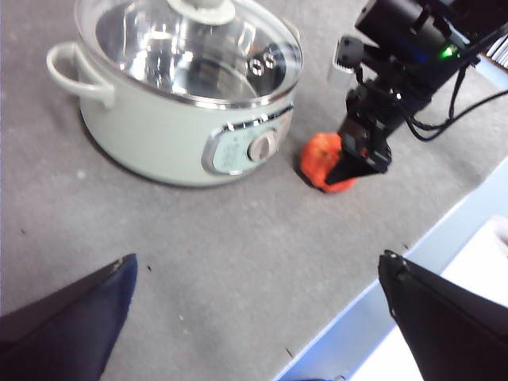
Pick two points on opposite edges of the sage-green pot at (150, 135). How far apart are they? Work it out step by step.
Actual size: about 21.7 cm
Edge pixels: (69, 94), (294, 94)
Size in the image = 294 - 69 = 225 px
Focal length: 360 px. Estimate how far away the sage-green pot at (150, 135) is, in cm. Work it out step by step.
Distance = focal length * actual size / size in the image = 360 * 21.7 / 225 = 34.7 cm
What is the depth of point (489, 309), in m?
0.089
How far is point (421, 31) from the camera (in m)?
0.319
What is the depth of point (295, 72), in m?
0.411
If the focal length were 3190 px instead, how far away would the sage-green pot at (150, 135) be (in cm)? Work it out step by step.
Distance = focal length * actual size / size in the image = 3190 * 21.7 / 225 = 307.7 cm
